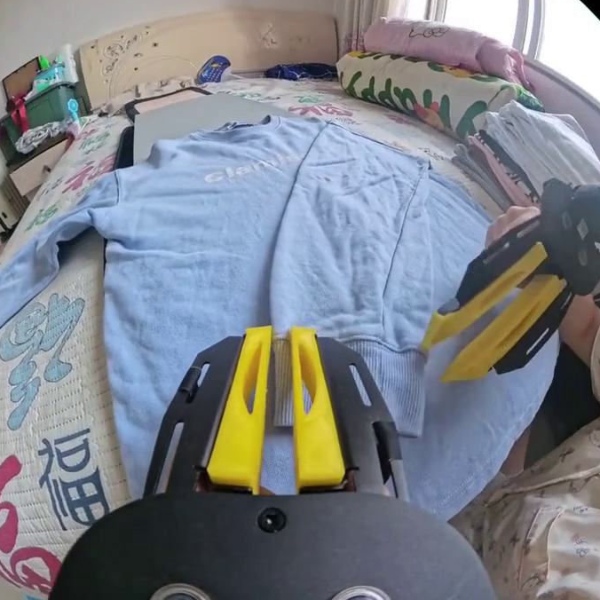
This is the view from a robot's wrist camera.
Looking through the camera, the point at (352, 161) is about forty-three centimetres away.
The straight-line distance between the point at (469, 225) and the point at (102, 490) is fifty-seven centimetres.
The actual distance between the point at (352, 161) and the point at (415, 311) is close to thirty-three centimetres.
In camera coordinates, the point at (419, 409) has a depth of seventeen centimetres.
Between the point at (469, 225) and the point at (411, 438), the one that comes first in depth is the point at (411, 438).
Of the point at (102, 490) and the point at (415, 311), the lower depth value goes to the point at (102, 490).
